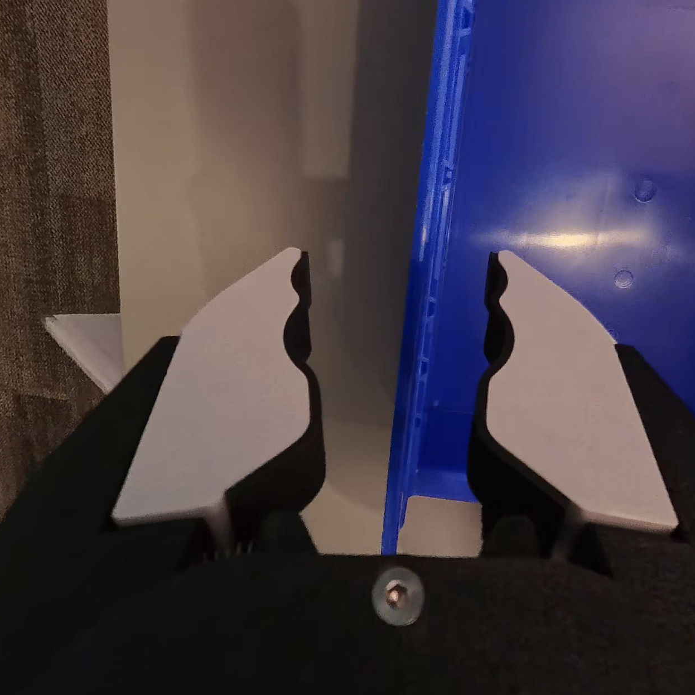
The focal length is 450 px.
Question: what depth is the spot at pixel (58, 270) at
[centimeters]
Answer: about 110 centimeters

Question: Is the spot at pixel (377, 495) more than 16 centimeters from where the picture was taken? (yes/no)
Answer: yes

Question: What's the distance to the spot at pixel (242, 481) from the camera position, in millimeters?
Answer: about 71 millimeters

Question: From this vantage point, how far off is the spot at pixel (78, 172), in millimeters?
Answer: about 1000 millimeters

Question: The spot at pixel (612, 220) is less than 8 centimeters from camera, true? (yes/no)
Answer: no

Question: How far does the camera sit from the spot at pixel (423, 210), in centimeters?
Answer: about 12 centimeters

